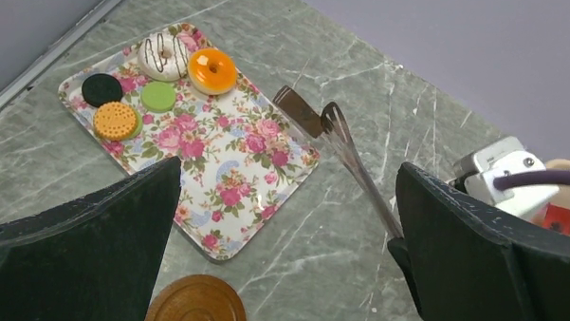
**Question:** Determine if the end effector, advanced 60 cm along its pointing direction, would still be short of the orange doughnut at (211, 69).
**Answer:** no

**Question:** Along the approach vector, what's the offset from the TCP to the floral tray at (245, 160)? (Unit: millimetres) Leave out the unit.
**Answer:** 204

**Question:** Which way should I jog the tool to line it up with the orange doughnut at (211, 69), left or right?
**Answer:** left

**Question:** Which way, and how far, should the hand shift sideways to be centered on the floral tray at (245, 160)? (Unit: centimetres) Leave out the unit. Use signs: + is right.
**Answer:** -7.5

